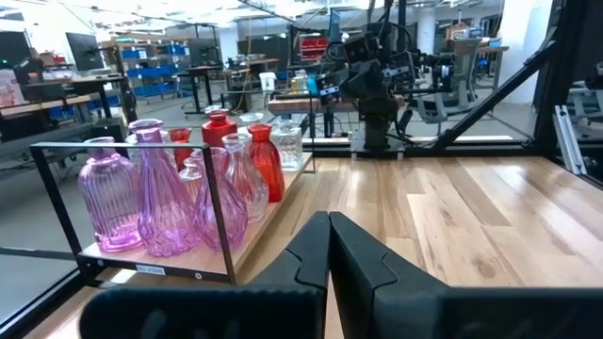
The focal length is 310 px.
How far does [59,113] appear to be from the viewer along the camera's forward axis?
3.40 m

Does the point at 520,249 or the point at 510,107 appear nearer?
the point at 520,249

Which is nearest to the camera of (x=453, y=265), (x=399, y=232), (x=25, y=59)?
(x=453, y=265)

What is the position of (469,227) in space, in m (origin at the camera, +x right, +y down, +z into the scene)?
(0.238, 0.079, 0.433)

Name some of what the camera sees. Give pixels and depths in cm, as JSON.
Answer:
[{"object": "pink vases", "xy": [145, 188], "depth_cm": 32.9}]

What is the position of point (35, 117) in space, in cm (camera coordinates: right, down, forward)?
(-274.3, -56.2, 308.9)

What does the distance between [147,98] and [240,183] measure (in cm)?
494.6

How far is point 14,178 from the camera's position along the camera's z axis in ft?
11.38

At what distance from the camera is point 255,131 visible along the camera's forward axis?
42.6cm

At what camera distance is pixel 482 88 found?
203.47 inches

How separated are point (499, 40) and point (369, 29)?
17.602ft

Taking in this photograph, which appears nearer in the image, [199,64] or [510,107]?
[199,64]

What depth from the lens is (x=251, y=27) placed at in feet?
13.90

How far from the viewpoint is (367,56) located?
1.845 feet

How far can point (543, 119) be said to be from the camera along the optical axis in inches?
25.43

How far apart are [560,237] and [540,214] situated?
6.5cm

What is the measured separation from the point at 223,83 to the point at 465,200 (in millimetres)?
4435

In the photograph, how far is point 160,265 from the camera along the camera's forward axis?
32.6 centimetres
